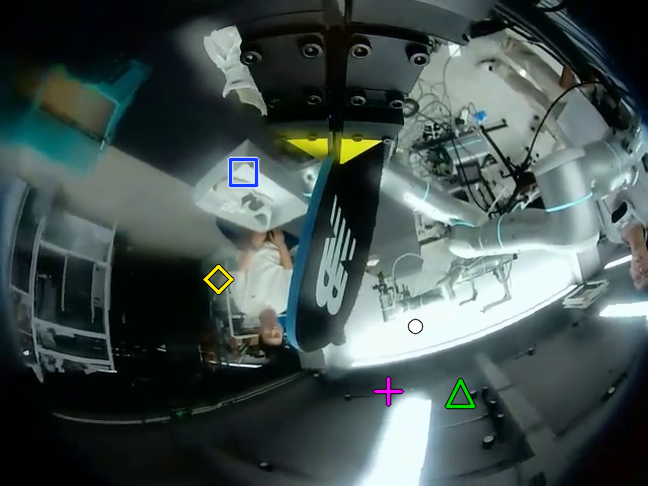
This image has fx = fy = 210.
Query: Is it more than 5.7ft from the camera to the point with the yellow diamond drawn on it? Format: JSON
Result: {"result": true}
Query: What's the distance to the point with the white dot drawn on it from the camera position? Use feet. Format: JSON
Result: {"result_ft": 13.4}
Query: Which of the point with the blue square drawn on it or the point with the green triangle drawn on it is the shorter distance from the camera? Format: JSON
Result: {"result": "point with the blue square drawn on it"}
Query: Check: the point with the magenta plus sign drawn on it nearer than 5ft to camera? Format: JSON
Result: {"result": false}
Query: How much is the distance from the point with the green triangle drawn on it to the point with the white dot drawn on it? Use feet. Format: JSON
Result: {"result_ft": 6.0}
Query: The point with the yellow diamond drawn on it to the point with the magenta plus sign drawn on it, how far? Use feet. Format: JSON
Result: {"result_ft": 14.0}
